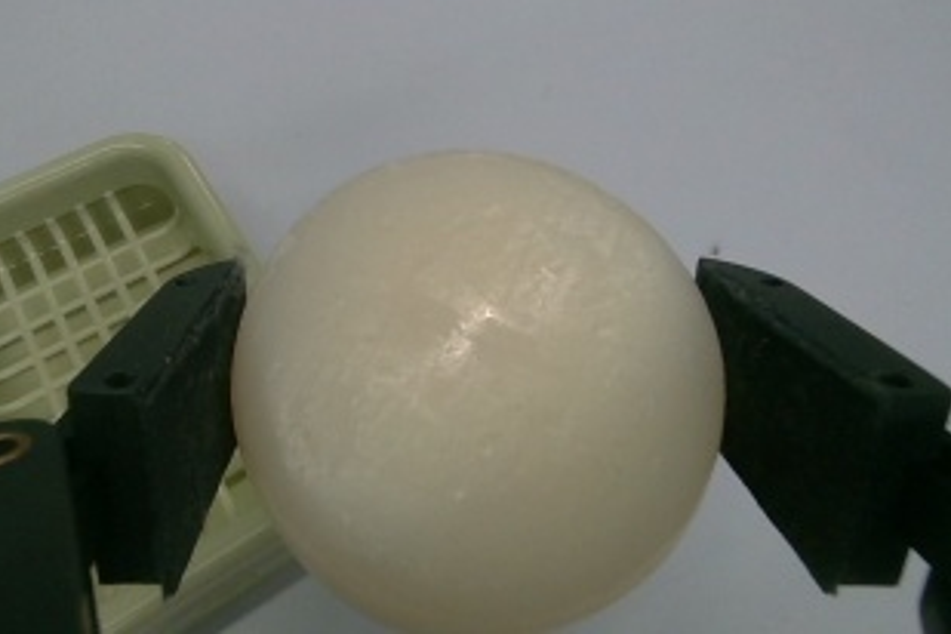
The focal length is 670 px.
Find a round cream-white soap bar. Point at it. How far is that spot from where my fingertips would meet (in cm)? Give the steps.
Where the fingertips would meet: pixel (454, 309), depth ~ 11.4 cm
Round cream-white soap bar: pixel (481, 364), depth ~ 7.5 cm
Ahead = object depth - fingertip depth = 7.5 - 11.4 = -3.9 cm
Right of the fingertips ~ 0.0 cm
Down from the fingertips ~ 0.4 cm
Straight-line distance = sqrt(ahead**2 + right**2 + down**2) = sqrt((-3.9)**2 + 0.0**2 + 0.4**2) = 3.9 cm
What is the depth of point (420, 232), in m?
0.083
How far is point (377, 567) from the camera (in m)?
0.071
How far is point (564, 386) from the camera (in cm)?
7.4
